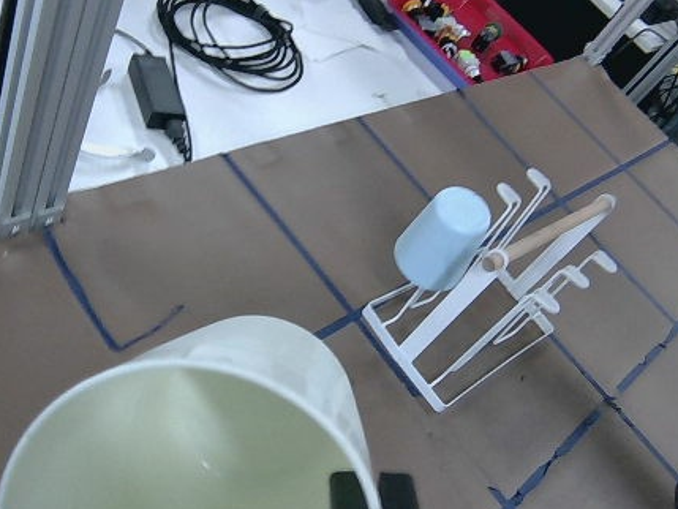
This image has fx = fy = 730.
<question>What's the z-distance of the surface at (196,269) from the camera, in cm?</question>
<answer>70.5</answer>
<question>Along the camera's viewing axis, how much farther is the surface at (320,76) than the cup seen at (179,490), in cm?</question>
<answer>93.7</answer>
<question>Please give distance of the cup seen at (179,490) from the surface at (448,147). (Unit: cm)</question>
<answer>88.7</answer>
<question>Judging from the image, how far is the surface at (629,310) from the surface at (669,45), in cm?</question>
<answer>118.9</answer>
